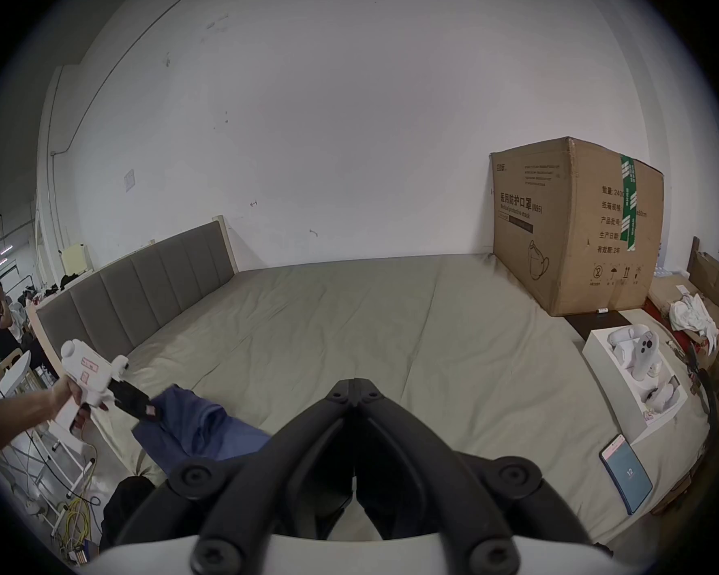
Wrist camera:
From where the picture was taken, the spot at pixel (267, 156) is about 102.6 centimeters away.
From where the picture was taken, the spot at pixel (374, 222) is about 110.6 centimeters away.
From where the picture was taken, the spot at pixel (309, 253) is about 123.4 centimeters away.
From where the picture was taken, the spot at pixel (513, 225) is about 76.6 centimeters away.
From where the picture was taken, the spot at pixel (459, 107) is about 78.4 centimeters away.
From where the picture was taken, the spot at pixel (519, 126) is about 74.9 centimeters away.
